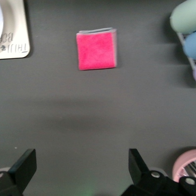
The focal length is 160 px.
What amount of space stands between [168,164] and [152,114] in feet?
0.667

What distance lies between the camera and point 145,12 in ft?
1.553

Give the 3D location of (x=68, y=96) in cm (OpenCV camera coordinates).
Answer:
(-10.6, -0.4, 56.7)

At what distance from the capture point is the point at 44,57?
1.774ft

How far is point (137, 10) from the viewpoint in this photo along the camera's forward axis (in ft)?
1.555

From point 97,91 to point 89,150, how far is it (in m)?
0.238

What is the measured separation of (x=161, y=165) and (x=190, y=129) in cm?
16.5

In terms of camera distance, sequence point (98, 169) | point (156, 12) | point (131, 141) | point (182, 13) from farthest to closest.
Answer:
point (98, 169) → point (131, 141) → point (156, 12) → point (182, 13)

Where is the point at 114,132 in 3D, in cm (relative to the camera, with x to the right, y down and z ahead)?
(6.0, 12.5, 58.0)

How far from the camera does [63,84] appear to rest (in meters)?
0.558

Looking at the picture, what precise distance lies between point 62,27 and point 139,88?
0.324 m

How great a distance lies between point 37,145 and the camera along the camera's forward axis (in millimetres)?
632

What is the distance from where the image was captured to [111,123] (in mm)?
573

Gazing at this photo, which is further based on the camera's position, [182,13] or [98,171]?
[98,171]

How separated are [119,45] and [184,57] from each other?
0.201 metres

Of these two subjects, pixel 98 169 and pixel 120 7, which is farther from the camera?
pixel 98 169

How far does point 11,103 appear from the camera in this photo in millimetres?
600

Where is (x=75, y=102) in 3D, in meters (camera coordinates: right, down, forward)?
(-0.084, 0.017, 0.569)

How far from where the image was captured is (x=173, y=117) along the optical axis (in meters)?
0.542

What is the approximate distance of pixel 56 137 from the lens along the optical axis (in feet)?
2.014

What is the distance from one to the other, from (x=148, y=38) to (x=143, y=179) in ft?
1.543

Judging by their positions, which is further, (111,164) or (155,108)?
(111,164)

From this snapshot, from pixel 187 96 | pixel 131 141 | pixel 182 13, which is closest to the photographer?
pixel 182 13
